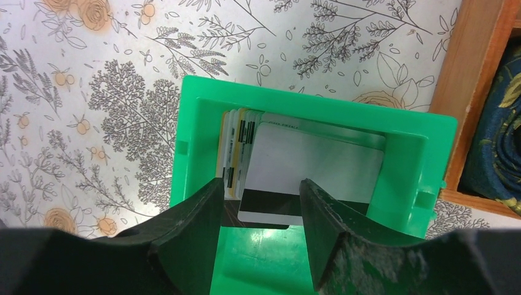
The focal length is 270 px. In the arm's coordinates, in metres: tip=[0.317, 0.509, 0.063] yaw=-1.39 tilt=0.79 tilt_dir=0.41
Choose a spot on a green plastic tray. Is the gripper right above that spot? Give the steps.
Green plastic tray: pixel (261, 260)
Going straight down, the gripper lands at: (261, 183)
Gap right in the picture ≈ -0.014 m
Gap up in the picture ≈ -0.078 m
Picture right, in the arm's axes = (cos(yaw), sin(yaw)) = (cos(-1.39), sin(-1.39)) = (0.180, -0.984)
Picture up, in the arm's axes = (-sin(yaw), cos(yaw)) = (0.984, 0.180)
Move = gap right × picture right + gap up × picture up = -0.014 × (0.180, -0.984) + (-0.078) × (0.984, 0.180) = (-0.079, 0.000) m
Goal = tip + move = (0.317, 0.509) + (-0.079, 0.000) = (0.238, 0.509) m
Distance to move = √((-0.079)² + 0.000²) = 0.079 m
Lined up (within 0.02 m)? 0.079 ≥ 0.02, so no
